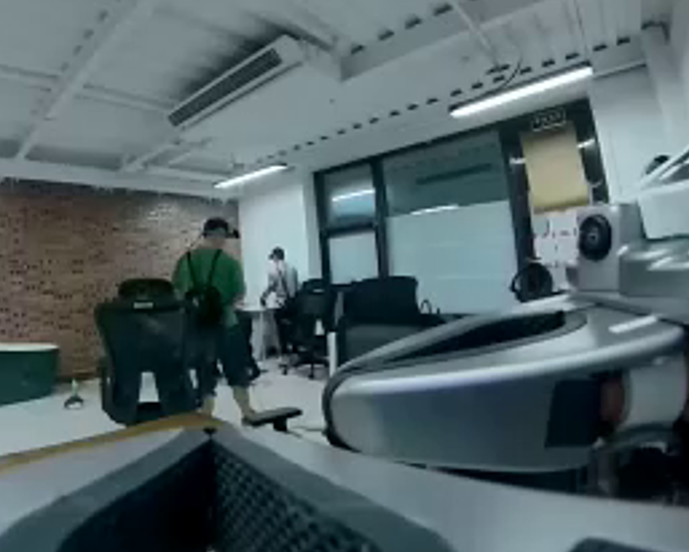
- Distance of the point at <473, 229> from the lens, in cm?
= 483.0
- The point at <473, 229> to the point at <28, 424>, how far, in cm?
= 493.8
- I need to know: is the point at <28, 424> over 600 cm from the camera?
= no
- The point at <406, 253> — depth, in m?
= 5.302
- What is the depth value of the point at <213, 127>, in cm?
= 365.2
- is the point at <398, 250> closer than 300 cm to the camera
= no
